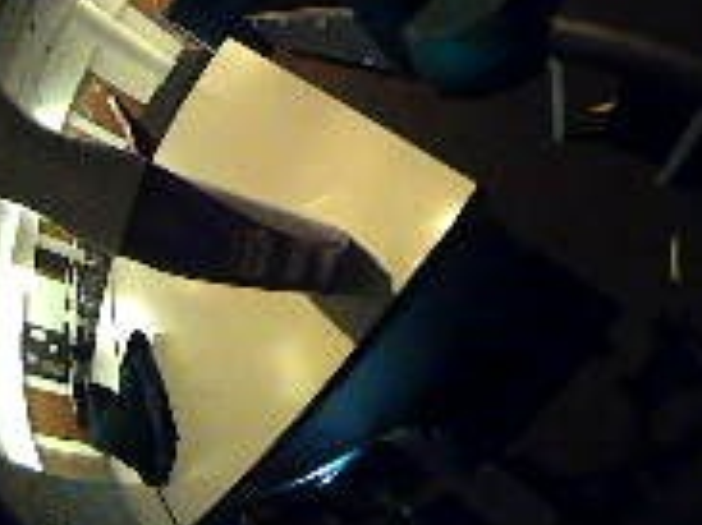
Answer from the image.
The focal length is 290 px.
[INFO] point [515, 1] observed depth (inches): 22.8
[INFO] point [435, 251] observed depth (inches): 7.4
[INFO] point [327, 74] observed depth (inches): 59.1
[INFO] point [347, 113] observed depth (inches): 9.9
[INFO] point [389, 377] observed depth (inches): 23.2
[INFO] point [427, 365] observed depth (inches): 23.1
